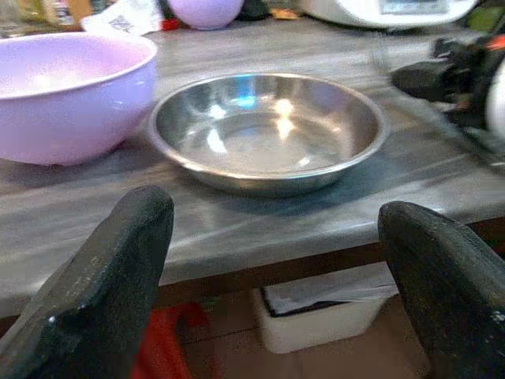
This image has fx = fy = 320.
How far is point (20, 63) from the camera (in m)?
0.248
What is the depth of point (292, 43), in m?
0.498
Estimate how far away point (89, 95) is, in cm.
17.6
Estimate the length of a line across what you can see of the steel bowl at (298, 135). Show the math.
Actual span ≈ 14.7 cm
Endpoints: (147, 135), (387, 135)
Apparent span = 387 - 147 = 240 px
